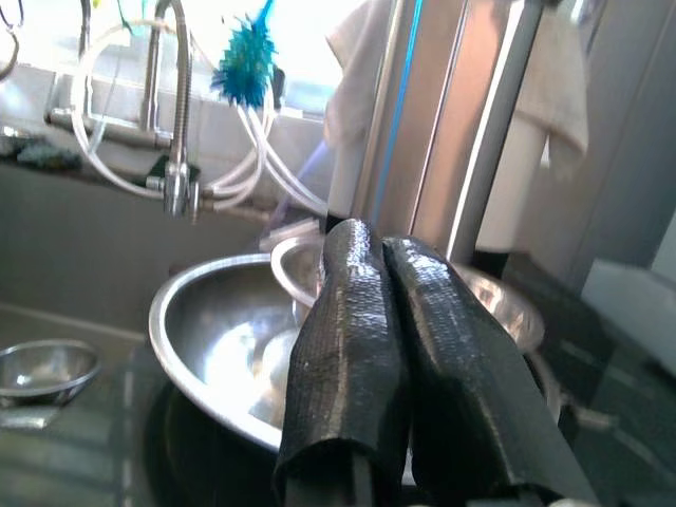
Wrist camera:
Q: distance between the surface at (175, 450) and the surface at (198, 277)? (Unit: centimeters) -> 10.4 cm or so.
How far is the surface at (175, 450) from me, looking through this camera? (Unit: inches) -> Roughly 6.0 in.
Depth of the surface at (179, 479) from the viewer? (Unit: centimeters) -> The camera is 14.2 cm from the surface at (179, 479).
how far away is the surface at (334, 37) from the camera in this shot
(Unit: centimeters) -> Depth: 43.4 cm.
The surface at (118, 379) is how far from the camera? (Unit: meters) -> The depth is 0.185 m.
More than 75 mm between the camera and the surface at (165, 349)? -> Yes
